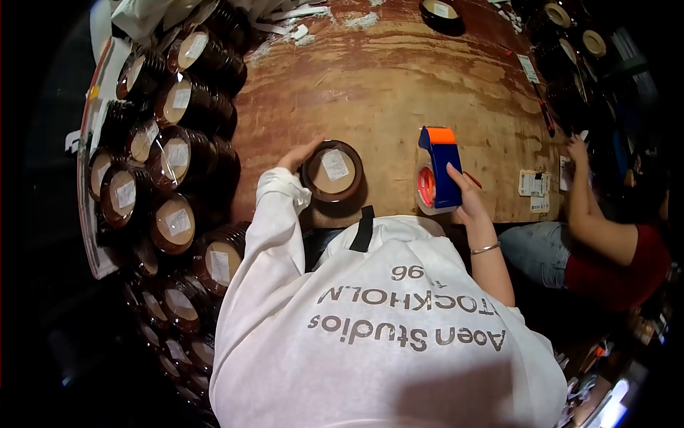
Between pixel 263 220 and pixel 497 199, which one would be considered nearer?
pixel 263 220

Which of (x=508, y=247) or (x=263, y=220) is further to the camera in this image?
(x=508, y=247)

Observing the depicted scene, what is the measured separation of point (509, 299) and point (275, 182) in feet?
1.542

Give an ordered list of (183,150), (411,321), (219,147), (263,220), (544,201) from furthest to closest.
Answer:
1. (544,201)
2. (219,147)
3. (183,150)
4. (263,220)
5. (411,321)

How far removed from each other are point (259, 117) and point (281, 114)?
72 millimetres

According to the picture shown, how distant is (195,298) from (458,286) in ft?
1.620

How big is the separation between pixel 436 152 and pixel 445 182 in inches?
2.10

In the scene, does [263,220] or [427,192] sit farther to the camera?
[427,192]

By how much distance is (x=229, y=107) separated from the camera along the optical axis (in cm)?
49.4

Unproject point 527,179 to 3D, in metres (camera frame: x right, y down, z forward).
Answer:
(0.581, -0.122, 0.551)

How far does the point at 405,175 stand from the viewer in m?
0.579

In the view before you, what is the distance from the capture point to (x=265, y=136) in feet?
1.859

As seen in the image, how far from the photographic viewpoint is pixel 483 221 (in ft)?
1.094

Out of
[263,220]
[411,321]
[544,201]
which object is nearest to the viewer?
[411,321]

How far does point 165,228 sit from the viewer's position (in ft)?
1.242

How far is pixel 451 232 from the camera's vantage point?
57.2cm

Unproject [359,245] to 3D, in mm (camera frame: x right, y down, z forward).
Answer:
(13, 56, 418)

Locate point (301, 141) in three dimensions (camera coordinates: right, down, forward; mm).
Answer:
(-144, -207, 572)

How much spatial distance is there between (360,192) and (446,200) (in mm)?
245

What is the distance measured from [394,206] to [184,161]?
0.542 m

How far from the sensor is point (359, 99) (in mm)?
547

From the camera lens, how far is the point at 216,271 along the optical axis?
1.394ft

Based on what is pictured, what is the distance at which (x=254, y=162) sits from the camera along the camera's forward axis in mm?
577
